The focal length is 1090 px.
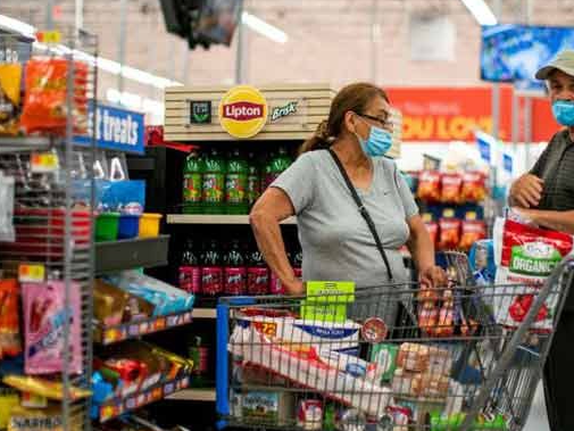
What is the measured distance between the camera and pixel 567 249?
3.63 metres

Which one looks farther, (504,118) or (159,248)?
(504,118)

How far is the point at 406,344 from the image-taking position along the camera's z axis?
3.54m

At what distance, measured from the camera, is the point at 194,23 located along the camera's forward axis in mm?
11448

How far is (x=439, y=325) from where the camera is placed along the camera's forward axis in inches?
137

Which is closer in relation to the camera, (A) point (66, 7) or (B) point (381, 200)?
(B) point (381, 200)

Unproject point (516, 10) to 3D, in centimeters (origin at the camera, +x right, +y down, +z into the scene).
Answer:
(511, -456, 2397)

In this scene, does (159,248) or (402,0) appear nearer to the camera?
(159,248)

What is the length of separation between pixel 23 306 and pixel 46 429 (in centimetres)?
37

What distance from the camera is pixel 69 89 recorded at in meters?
3.23

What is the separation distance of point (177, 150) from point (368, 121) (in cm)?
153

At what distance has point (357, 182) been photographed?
164 inches

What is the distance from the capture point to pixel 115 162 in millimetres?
4224

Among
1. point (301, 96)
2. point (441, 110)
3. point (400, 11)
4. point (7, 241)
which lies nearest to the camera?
point (7, 241)

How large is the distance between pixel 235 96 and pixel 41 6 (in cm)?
2357

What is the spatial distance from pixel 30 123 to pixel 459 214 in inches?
276

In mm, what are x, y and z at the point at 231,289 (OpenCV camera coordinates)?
(-264, 352, 5253)

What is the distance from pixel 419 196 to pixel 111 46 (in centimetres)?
2278

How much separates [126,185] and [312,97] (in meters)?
1.38

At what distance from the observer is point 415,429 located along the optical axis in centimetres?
348

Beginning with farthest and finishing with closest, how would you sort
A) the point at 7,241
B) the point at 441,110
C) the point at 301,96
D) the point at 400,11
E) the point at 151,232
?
the point at 400,11 → the point at 441,110 → the point at 301,96 → the point at 151,232 → the point at 7,241

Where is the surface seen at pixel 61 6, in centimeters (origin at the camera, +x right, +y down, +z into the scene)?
(-542, -505, 2664)

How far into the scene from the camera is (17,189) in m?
3.38
